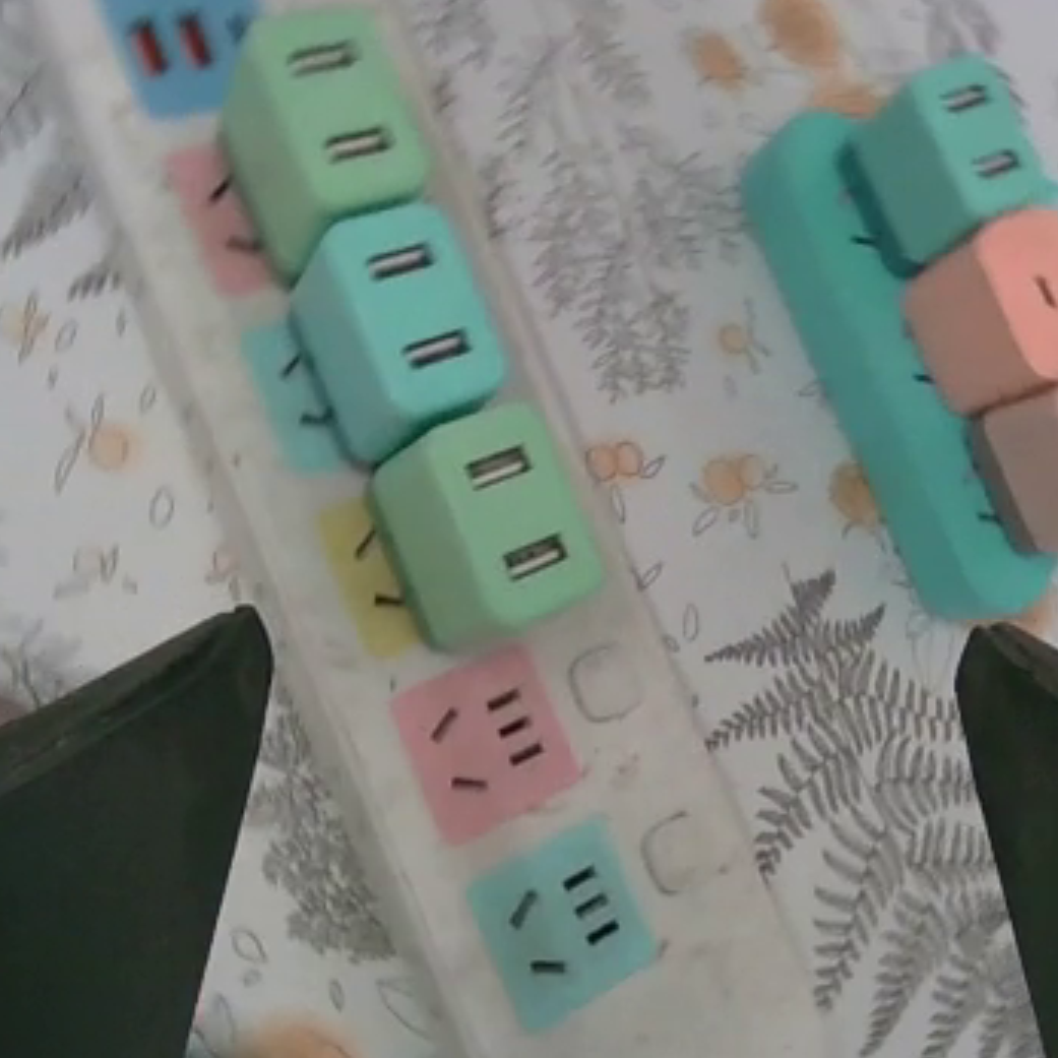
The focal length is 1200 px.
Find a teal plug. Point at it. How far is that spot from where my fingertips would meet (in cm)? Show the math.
Where the fingertips would meet: pixel (610, 646), depth ≈ 14.9 cm
Teal plug: pixel (391, 315), depth ≈ 22.2 cm
Ahead = object depth − fingertip depth = 22.2 − 14.9 = 7.3 cm
Right of the fingertips ≈ -4.1 cm
Down from the fingertips ≈ -5.2 cm
Distance = √(ahead² + right² + down²) = √(7.3² + (-4.1)² + (-5.2)²) = 9.9 cm
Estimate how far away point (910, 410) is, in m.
0.329
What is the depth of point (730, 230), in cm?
35.4
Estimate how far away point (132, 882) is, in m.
0.110
